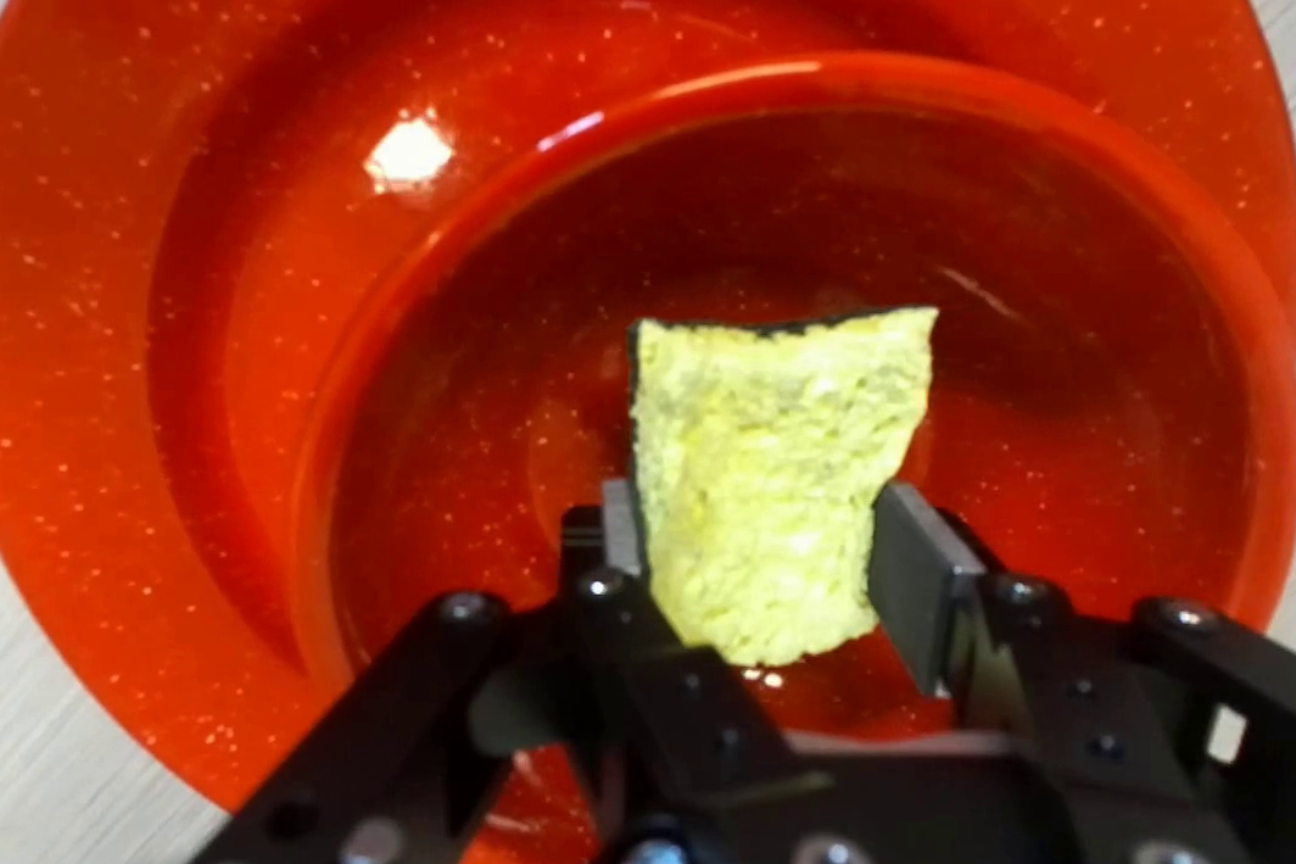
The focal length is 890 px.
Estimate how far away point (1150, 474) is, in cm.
17.0
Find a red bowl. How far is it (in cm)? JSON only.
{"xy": [1132, 367], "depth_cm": 16.4}
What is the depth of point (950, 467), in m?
0.19
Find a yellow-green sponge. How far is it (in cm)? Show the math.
Location: (778, 477)
Endpoints: (782, 328), (794, 661)
Span in the image = √((794 − 782)² + (661 − 328)²) = 333 px
Real span ≈ 6.2 cm
Depth = focal length × real span / span in the image = 890 × 6.2 / 333 = 16.6 cm
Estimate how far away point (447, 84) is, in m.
0.17
